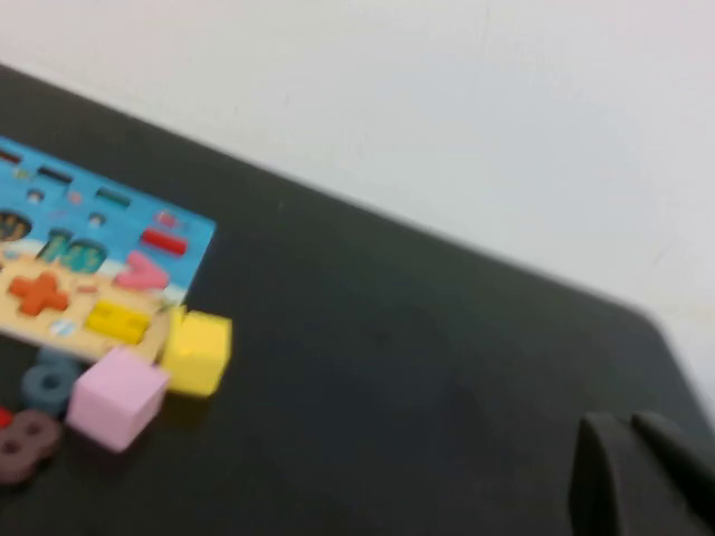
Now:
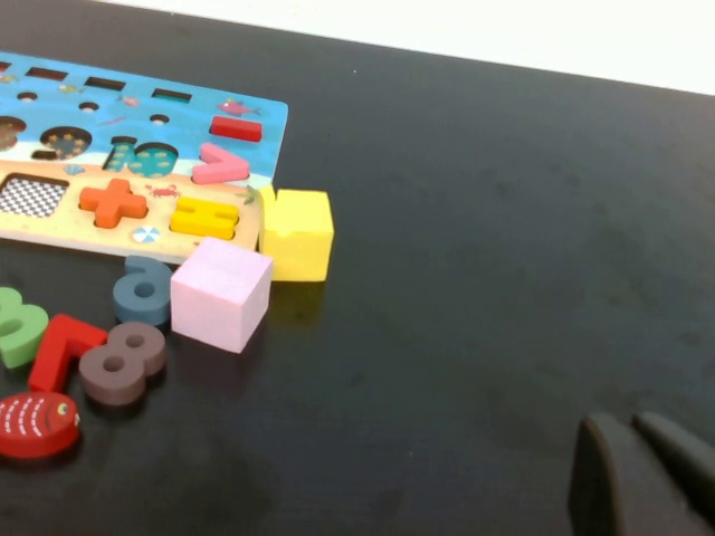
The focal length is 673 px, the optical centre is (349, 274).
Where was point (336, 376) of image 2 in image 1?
[197, 485]
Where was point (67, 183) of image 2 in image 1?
[2, 266]
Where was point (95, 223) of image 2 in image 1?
[19, 309]
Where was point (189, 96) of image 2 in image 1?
[128, 202]
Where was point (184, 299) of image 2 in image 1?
[84, 400]
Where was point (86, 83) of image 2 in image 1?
[38, 171]
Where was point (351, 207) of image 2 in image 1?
[246, 331]
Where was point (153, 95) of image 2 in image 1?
[96, 194]
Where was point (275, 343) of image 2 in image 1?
[153, 446]
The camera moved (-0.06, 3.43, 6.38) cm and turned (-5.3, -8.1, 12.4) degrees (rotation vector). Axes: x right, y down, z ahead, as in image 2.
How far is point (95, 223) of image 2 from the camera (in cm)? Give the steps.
Match in image 1: (19, 309)
Lens distortion: small
Without the rotation = (19, 309) rotated by (5.3, 8.1, -12.4) degrees = (138, 303)
Disparity in y = 303 - 223 = 80 px
Pixels from centre = 303 - 274 = 29 px
Depth = (focal length × move down - pixels from centre × move ahead) / disparity = (673 × 3.43 - 29 × 6.38) / 80 = (2308.39 - 185.02) / 80 = 2123.37 / 80 = 26.5 cm
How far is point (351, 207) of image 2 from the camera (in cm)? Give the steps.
Match in image 1: (246, 331)
Lens distortion: small
Without the rotation = (246, 331) rotated by (5.3, 8.1, -12.4) degrees = (349, 279)
Disparity in y = 279 - 207 = 72 px
Pixels from centre = 279 - 274 = 5 px
Depth = (focal length × move down - pixels from centre × move ahead) / disparity = (673 × 3.43 - 5 × 6.38) / 72 = (2308.39 - 31.9) / 72 = 2276.49 / 72 = 31.6 cm
